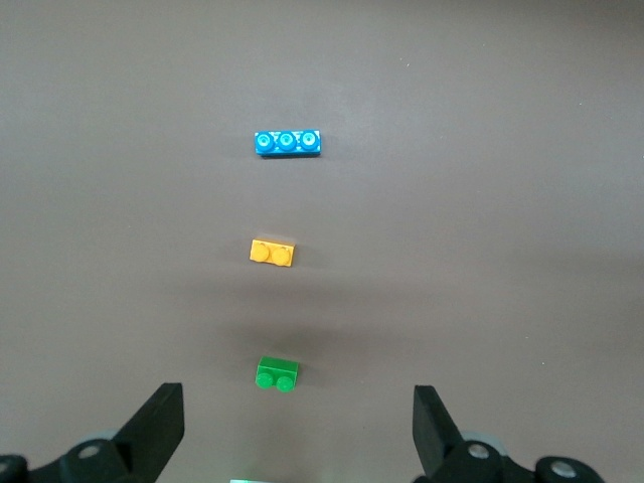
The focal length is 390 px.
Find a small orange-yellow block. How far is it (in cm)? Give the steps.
Pixel: (265, 252)
Edges: (250, 248), (292, 256)
Apparent size = √((292 - 250)² + (256 - 248)²) = 43 px
Actual size ≈ 6.3 cm
Distance from the camera = focal length · actual size / apparent size = 390 · 6.3 / 43 = 57.1 cm
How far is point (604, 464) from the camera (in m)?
0.684
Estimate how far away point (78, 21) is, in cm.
57.0
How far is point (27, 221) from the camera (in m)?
0.614
